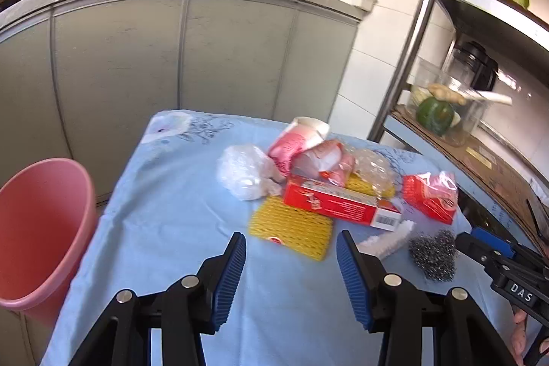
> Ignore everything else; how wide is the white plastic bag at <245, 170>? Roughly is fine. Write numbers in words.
Sixty-nine millimetres.
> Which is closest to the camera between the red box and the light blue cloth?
The light blue cloth.
